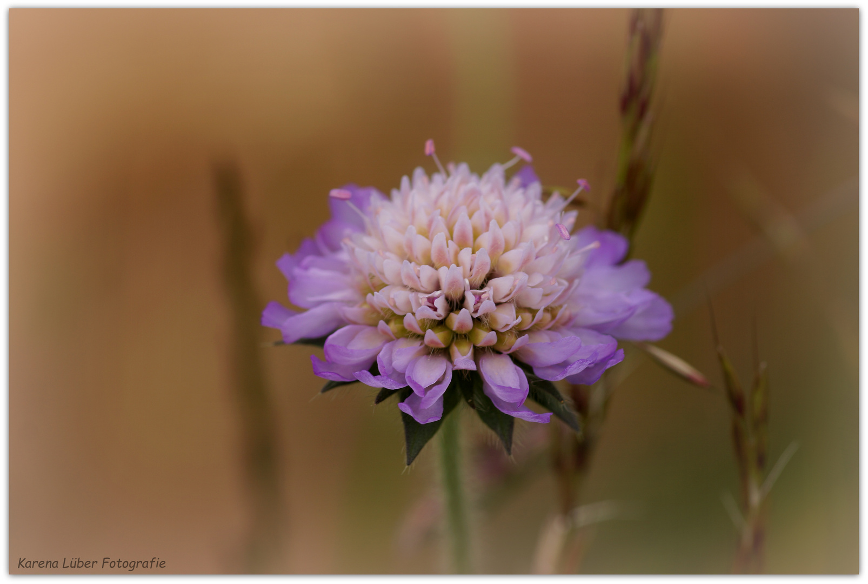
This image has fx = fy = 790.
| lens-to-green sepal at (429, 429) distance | 0.06 m. |
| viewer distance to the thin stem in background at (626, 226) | 0.07 m. |
